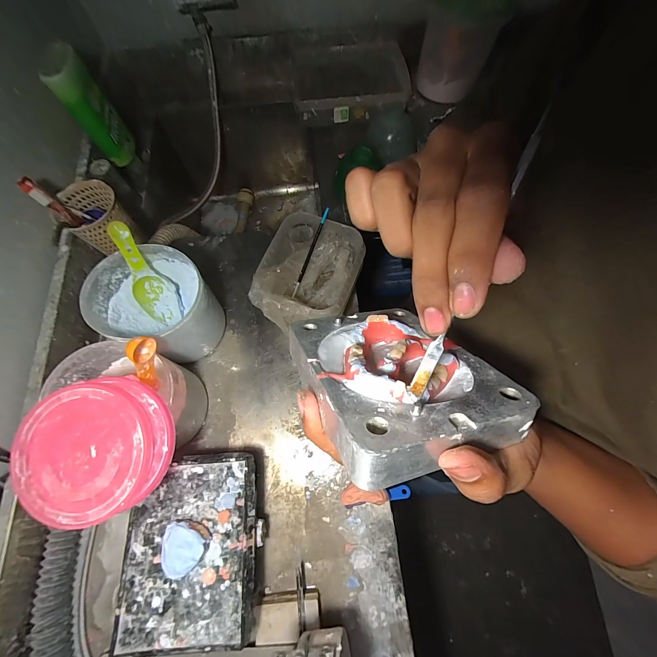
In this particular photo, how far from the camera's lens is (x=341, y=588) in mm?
436

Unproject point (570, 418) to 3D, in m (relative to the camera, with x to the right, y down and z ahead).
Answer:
(0.220, 0.082, 0.272)

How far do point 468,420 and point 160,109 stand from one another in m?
0.960

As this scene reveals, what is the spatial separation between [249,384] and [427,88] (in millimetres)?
794

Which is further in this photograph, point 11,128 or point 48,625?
point 11,128

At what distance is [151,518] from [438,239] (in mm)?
479

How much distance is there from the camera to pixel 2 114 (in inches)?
17.65

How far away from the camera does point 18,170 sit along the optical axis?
466 mm

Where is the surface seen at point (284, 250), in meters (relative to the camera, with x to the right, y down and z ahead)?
(-0.078, -0.138, 0.532)

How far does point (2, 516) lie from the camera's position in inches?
14.81

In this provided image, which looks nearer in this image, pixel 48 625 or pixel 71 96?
pixel 48 625

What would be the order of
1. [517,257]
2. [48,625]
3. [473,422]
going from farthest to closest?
1. [48,625]
2. [473,422]
3. [517,257]

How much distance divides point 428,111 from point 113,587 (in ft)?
3.575

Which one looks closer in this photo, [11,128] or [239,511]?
[239,511]

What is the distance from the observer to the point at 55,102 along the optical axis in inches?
20.98

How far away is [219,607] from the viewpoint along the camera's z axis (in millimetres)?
361

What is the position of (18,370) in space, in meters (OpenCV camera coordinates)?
(-0.481, 0.066, 0.464)

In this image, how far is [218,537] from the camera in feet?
1.267

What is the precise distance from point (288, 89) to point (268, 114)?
10.5 centimetres

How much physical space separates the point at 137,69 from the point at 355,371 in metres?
0.983

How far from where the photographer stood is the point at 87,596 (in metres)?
0.427

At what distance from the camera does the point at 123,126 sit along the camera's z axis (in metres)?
0.618

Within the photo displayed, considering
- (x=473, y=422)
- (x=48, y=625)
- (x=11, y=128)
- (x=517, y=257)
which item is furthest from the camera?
(x=11, y=128)
